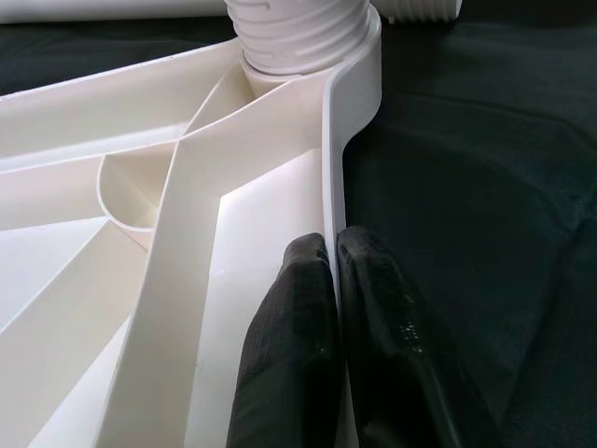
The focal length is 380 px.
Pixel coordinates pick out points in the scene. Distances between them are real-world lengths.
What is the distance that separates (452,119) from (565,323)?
0.093 m

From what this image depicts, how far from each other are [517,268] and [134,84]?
0.607ft

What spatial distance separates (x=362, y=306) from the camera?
66 millimetres

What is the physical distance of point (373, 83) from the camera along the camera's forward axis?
6.12 inches

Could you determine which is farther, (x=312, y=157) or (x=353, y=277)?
(x=312, y=157)

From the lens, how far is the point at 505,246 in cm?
12.0

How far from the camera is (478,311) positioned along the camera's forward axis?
0.108m

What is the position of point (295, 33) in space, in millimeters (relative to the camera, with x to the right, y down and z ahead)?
(-2, -66, 132)

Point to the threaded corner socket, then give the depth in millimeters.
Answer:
[298,33], 132 millimeters

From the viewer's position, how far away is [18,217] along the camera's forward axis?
0.649 ft

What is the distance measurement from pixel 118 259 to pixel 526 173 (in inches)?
6.16

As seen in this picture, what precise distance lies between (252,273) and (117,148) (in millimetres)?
127

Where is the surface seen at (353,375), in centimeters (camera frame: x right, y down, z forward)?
(1.0, 2.8, 6.9)

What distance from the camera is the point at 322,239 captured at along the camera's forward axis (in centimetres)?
9.2

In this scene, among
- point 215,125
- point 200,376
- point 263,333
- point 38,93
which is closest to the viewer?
point 263,333

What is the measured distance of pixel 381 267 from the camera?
70 millimetres

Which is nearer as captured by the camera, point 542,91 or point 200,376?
point 200,376

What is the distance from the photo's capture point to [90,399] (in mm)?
131
